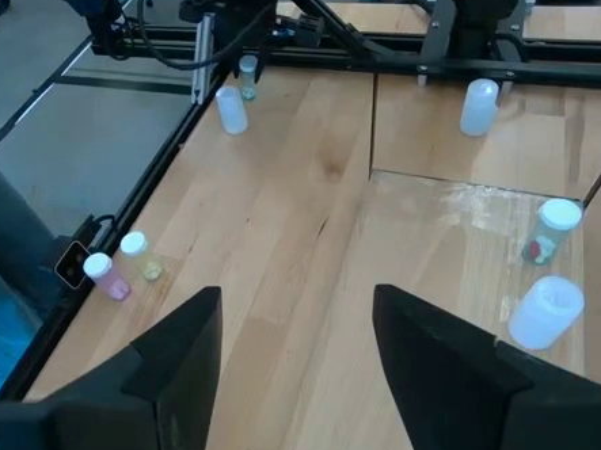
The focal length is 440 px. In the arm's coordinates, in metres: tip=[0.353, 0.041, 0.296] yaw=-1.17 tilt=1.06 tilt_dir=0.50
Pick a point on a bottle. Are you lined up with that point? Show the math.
Bottle: pixel (133, 243)
Going straight down, the gripper lands: below the picture
Gap right in the picture ≈ -0.188 m
Gap up in the picture ≈ 0.224 m
Picture right, in the arm's axes = (cos(yaw), sin(yaw)) = (cos(-1.17), sin(-1.17)) = (0.390, -0.921)
Picture up, in the arm's axes = (-sin(yaw), cos(yaw)) = (0.921, 0.390)
Move = gap right · picture right + gap up · picture up = -0.188 · (0.390, -0.921) + 0.224 · (0.921, 0.390) = (0.133, 0.261) m
Target = tip + move = (0.353, 0.041) + (0.133, 0.261) = (0.486, 0.302) m
Distance to move = √(0.133² + 0.261²) = 0.293 m
Lined up (within 0.02 m)? 0.293 ≥ 0.02, so no
